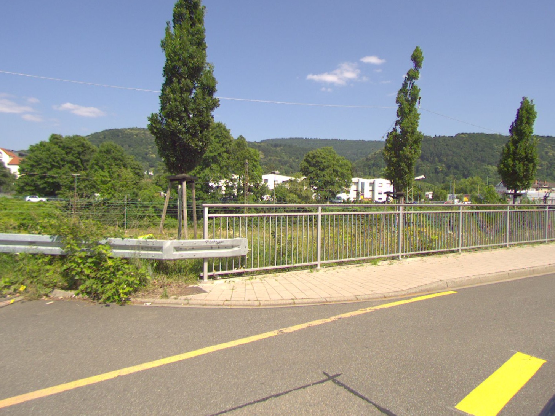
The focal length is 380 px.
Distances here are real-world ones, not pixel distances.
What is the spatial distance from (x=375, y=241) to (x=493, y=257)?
9.13ft

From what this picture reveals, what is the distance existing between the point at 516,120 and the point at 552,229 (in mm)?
5166

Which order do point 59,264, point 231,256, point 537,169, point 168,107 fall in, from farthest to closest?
point 537,169 → point 168,107 → point 231,256 → point 59,264

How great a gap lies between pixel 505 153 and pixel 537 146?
3.62ft

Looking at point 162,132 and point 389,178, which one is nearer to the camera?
point 162,132

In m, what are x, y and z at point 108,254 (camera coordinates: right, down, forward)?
(-2.56, 0.68, 5.71)

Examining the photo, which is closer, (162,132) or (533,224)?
(162,132)

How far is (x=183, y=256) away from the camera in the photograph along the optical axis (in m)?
6.24

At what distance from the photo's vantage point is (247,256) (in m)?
7.13

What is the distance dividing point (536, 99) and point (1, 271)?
1843 centimetres

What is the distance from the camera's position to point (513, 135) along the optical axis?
619 inches

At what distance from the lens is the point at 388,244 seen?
10.6 metres

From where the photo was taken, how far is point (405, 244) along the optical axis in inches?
370

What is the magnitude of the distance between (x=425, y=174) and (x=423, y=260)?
2342 centimetres

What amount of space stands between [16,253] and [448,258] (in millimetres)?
8909

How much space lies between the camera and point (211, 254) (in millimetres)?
6531

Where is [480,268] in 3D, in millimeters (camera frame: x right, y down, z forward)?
(4224, 1210, 7969)

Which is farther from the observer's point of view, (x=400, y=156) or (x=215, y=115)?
(x=400, y=156)

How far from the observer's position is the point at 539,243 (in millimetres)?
12348

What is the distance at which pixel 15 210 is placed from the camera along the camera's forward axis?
76587 mm

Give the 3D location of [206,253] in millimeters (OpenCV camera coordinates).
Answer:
(-1215, 749, 6472)

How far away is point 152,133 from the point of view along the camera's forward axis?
8.30 metres

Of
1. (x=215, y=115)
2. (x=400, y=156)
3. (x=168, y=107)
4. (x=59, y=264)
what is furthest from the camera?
(x=400, y=156)
